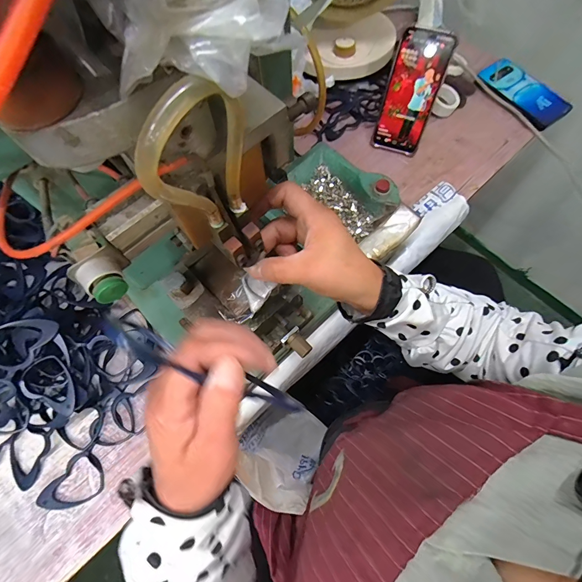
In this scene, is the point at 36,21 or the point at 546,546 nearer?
the point at 36,21

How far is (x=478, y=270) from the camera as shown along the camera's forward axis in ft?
2.026

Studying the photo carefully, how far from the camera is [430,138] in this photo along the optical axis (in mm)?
592

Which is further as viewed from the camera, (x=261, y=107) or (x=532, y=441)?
(x=532, y=441)

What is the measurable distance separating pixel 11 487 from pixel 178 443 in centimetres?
41.4

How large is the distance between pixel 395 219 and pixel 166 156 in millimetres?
352

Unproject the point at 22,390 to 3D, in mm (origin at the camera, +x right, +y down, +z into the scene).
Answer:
(-322, 119, 402)

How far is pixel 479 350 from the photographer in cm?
32.6

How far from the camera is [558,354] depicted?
0.881 ft

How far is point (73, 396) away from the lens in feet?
1.327

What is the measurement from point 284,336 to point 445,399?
180 millimetres

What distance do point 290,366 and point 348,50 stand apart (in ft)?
1.773

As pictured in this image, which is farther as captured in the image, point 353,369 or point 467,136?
point 353,369

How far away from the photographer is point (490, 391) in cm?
27.7

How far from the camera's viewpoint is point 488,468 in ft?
0.729

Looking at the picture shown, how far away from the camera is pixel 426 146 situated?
1.927 feet

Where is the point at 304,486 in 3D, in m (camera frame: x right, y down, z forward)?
(0.017, 0.255, 0.438)

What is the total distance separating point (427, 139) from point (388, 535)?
594 millimetres

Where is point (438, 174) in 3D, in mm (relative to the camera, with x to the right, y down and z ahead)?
(252, -198, 570)

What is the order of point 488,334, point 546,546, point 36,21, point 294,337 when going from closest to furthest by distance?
point 36,21 < point 546,546 < point 488,334 < point 294,337

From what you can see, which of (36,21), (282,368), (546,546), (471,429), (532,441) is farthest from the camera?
(282,368)

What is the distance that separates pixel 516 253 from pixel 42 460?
1.398 m

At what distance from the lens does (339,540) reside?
238 mm
